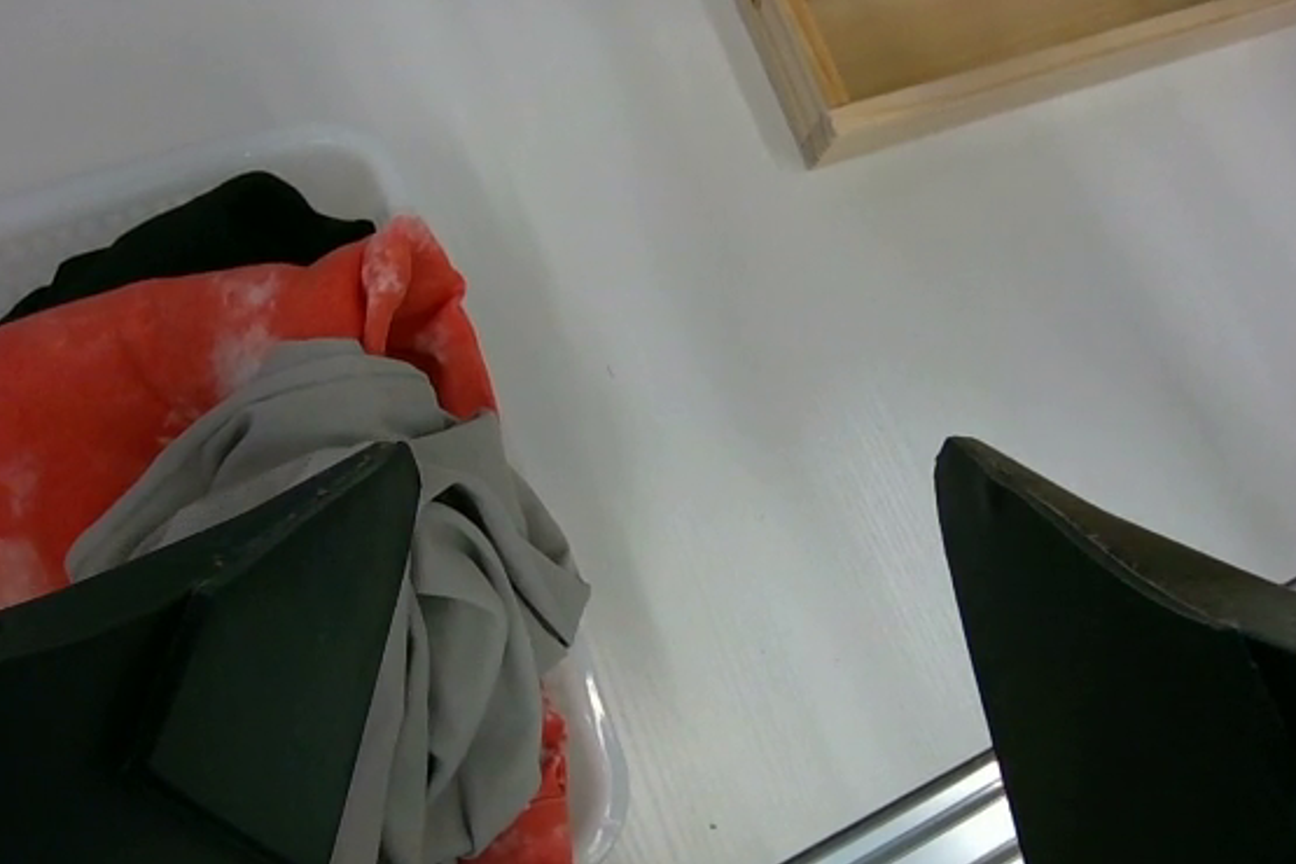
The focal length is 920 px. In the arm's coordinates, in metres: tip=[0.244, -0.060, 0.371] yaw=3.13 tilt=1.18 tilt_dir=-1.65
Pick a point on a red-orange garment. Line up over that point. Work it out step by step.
Red-orange garment: pixel (38, 416)
Where the gripper would land: (575, 578)
Error right in the image ≈ -0.207 m
Error up in the image ≈ 0.048 m
Image right, in the arm's axes = (cos(yaw), sin(yaw)) = (cos(3.13), sin(3.13)) = (-1.000, 0.012)
Image up, in the arm's axes = (-sin(yaw), cos(yaw)) = (-0.012, -1.000)
Move = error right · image right + error up · image up = -0.207 · (-1.000, 0.012) + 0.048 · (-0.012, -1.000) = (0.206, -0.050) m
Goal = tip + move = (0.244, -0.060) + (0.206, -0.050) = (0.450, -0.110) m
Distance to move = √(0.206² + (-0.050)²) = 0.212 m
Already lined up (within 0.02 m)? 0.212 ≥ 0.02, so no
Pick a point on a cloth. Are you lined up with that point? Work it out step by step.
Cloth: pixel (258, 218)
Where the gripper would land: (575, 578)
Error right in the image ≈ -0.144 m
Error up in the image ≈ 0.137 m
Image right, in the arm's axes = (cos(yaw), sin(yaw)) = (cos(3.13), sin(3.13)) = (-1.000, 0.012)
Image up, in the arm's axes = (-sin(yaw), cos(yaw)) = (-0.012, -1.000)
Move = error right · image right + error up · image up = -0.144 · (-1.000, 0.012) + 0.137 · (-0.012, -1.000) = (0.142, -0.139) m
Goal = tip + move = (0.244, -0.060) + (0.142, -0.139) = (0.386, -0.199) m
Distance to move = √(0.142² + (-0.139)²) = 0.199 m
Lined up (within 0.02 m)? 0.199 ≥ 0.02, so no
